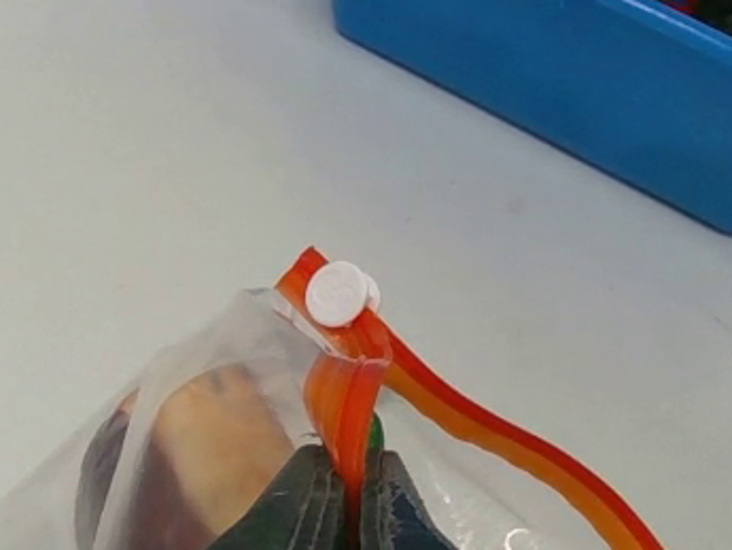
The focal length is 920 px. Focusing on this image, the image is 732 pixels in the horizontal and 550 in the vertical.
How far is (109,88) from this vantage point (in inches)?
23.06

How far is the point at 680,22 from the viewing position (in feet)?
1.68

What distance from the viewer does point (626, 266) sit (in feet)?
1.83

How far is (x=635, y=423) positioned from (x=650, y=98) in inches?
8.03

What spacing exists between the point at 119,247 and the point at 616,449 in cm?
27.8

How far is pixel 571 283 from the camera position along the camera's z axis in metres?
0.54

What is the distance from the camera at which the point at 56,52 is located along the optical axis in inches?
23.65

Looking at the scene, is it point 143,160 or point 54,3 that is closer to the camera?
point 143,160

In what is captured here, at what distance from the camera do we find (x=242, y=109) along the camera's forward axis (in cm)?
59.6

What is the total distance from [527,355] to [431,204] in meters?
0.12

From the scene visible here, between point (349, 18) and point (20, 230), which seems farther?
point (349, 18)

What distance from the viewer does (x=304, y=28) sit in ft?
2.22

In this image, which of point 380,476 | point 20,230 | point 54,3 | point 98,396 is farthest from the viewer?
point 54,3

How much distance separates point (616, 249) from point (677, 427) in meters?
0.13

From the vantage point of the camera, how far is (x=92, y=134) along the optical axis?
550mm

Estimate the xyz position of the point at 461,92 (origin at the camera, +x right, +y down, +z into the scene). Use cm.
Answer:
(6.6, -12.4, 64.4)

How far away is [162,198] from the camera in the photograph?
1.719ft

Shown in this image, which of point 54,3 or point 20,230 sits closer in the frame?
point 20,230

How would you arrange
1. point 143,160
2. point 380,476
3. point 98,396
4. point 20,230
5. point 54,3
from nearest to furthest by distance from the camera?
point 380,476 → point 98,396 → point 20,230 → point 143,160 → point 54,3

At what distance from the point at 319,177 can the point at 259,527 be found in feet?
1.53

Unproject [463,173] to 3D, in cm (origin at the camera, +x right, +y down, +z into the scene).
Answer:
(6.2, -6.4, 59.4)

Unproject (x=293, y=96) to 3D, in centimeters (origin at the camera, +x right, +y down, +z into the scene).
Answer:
(-4.7, -11.5, 61.6)

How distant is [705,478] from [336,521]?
39.6 centimetres
